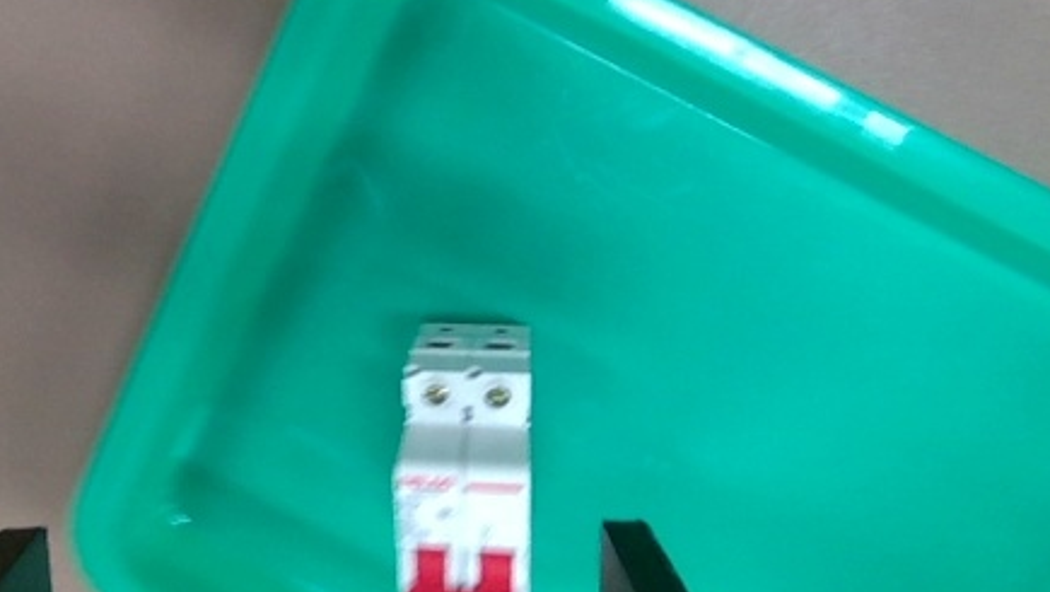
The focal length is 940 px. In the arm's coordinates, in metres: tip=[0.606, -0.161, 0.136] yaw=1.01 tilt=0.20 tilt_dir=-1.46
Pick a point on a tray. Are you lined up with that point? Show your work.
Tray: pixel (833, 351)
Going straight down, the gripper lands at: (418, 278)
Error right in the picture ≈ 0.130 m
Error up in the picture ≈ -0.020 m
Picture right, in the arm's axes = (cos(yaw), sin(yaw)) = (cos(1.01), sin(1.01)) = (0.532, 0.847)
Picture up, in the arm's axes = (-sin(yaw), cos(yaw)) = (-0.847, 0.532)
Move = error right * picture right + error up * picture up = 0.130 * (0.532, 0.847) + (-0.020) * (-0.847, 0.532) = (0.086, 0.099) m
New position = tip + move = (0.606, -0.161) + (0.086, 0.099) = (0.692, -0.062) m
Length of the move = sqrt(0.086^2 + 0.099^2) = 0.131 m
Lined up (within 0.02 m)? 0.131 >= 0.02, so no
